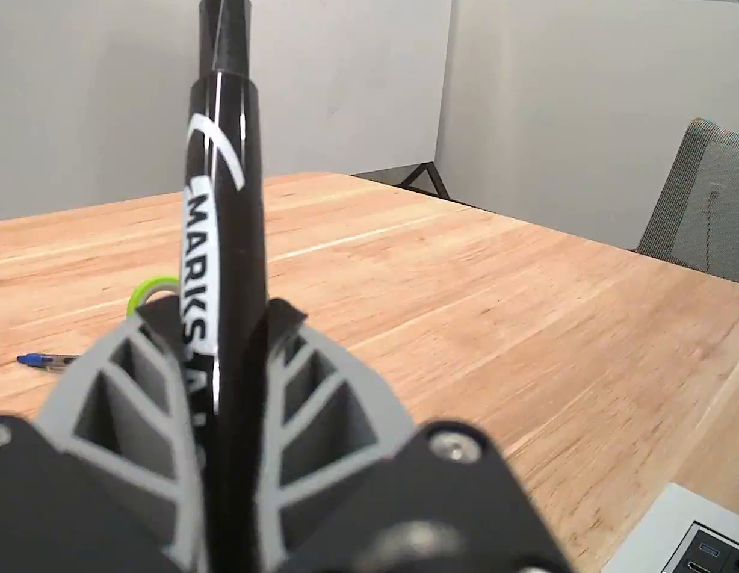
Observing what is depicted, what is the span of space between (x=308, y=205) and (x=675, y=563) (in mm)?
703

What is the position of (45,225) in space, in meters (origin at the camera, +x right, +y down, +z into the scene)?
(-0.442, -0.072, 0.741)

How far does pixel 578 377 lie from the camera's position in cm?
58.2

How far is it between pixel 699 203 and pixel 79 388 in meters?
1.130

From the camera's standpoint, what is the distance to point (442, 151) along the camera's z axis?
3.144 metres

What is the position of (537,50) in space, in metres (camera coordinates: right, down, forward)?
(0.795, -1.051, 2.664)

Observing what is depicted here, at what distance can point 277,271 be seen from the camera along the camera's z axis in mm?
709

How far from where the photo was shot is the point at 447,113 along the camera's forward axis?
306.4cm

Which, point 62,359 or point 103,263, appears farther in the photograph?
point 103,263

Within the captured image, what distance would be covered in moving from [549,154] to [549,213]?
0.272 metres

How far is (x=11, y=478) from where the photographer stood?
0.068 metres

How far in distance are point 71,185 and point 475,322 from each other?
1.824 metres

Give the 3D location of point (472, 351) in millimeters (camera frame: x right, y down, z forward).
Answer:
(99, 62, 601)

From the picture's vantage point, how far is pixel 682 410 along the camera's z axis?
54.7 centimetres

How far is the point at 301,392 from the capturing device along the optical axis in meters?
0.103

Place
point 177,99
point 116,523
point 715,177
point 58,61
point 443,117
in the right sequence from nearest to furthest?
point 116,523 → point 715,177 → point 58,61 → point 177,99 → point 443,117

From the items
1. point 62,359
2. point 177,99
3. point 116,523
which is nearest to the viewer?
point 116,523

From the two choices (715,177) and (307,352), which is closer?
(307,352)

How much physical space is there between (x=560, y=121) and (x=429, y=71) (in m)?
0.626

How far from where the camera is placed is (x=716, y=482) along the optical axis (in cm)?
46.1

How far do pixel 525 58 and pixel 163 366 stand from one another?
2921 millimetres

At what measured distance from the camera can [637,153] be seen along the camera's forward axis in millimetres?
2509

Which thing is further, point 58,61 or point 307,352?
point 58,61
